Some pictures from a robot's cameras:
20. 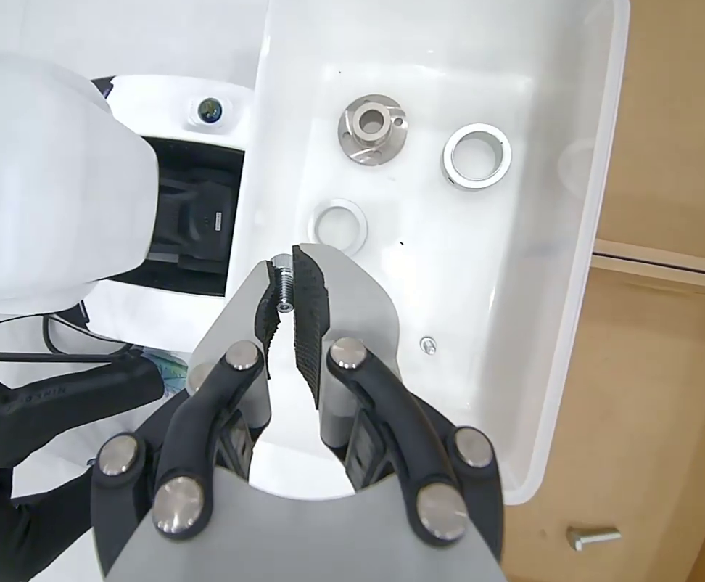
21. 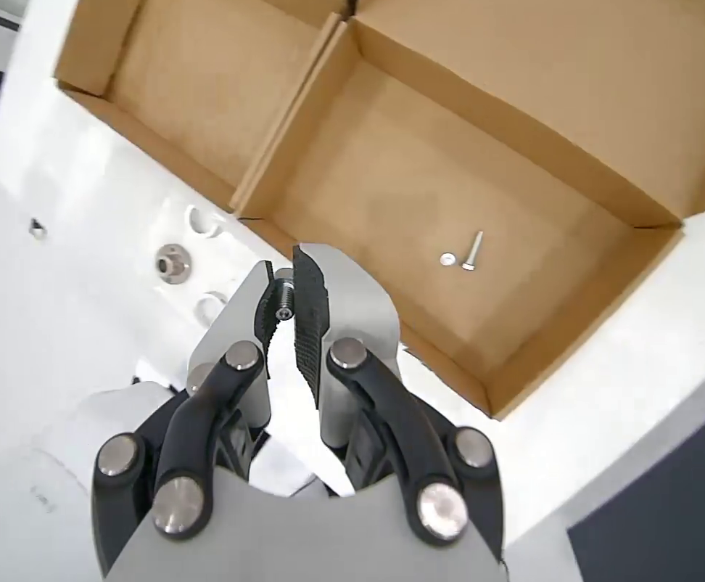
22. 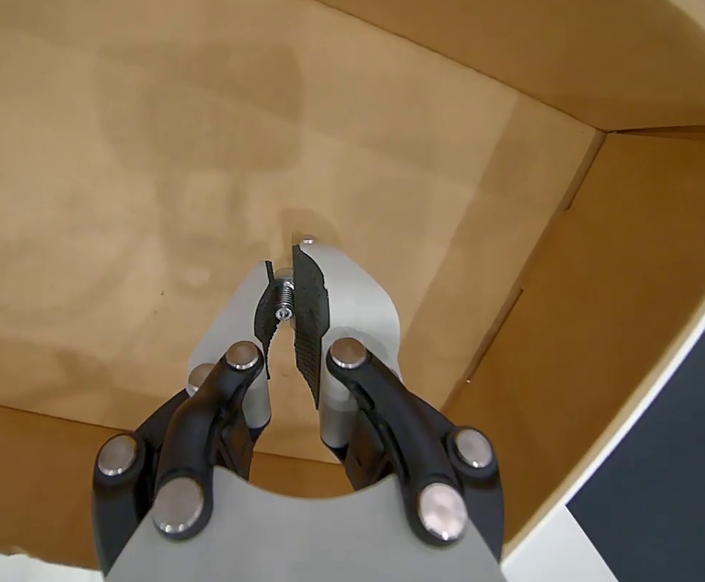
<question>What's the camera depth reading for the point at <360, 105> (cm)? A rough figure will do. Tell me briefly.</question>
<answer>About 12 cm from the camera.</answer>
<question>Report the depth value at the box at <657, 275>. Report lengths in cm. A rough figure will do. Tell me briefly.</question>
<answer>Estimated at 12 cm.</answer>
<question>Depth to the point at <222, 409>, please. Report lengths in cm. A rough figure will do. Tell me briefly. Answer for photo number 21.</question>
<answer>Roughly 7 cm.</answer>
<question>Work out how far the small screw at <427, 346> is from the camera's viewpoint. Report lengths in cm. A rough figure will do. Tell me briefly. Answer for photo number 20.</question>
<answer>About 30 cm from the camera.</answer>
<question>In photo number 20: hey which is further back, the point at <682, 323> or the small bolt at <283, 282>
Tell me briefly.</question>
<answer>The point at <682, 323> lies farther out.</answer>
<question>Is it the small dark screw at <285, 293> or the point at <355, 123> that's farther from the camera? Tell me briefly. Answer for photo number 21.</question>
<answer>The point at <355, 123> sits farther back.</answer>
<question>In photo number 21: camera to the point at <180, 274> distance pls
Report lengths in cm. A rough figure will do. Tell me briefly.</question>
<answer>Approximately 45 cm.</answer>
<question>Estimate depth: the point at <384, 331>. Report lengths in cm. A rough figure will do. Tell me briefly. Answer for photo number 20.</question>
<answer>Maybe 10 cm.</answer>
